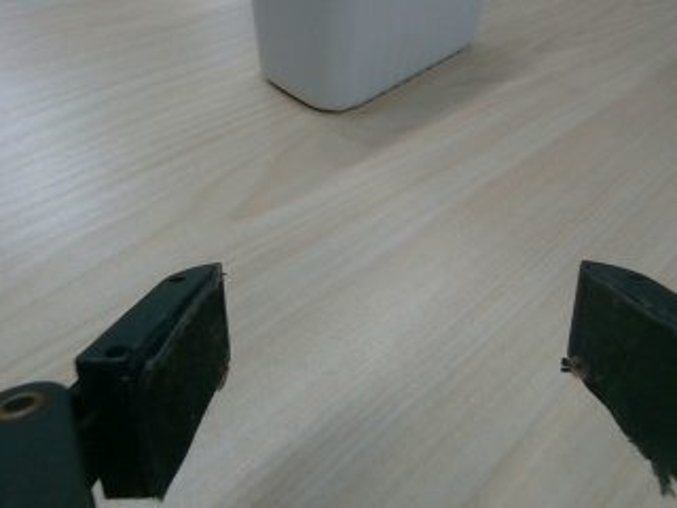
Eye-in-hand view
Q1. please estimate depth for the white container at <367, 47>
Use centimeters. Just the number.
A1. 22.2

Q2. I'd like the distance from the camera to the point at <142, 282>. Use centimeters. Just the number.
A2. 17.3

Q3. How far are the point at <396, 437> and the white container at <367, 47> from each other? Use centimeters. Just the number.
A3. 17.7

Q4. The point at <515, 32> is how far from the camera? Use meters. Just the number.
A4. 0.328

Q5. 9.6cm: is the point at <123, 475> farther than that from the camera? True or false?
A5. False.

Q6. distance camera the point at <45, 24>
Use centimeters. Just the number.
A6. 29.5

